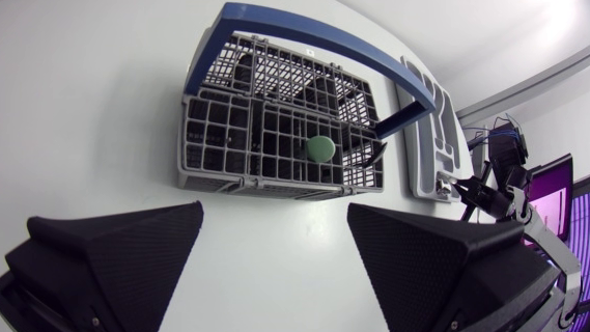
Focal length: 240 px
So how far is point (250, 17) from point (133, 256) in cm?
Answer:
Approximately 12.1 cm
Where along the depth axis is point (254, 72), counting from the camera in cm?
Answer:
Approximately 20.8 cm
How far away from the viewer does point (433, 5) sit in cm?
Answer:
Approximately 52.0 cm
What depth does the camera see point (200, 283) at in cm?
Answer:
Approximately 24.4 cm
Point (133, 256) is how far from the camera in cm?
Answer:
Approximately 5.5 cm
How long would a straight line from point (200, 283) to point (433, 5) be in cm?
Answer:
Approximately 89.8 cm
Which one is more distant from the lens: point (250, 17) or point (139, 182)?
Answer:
Point (139, 182)
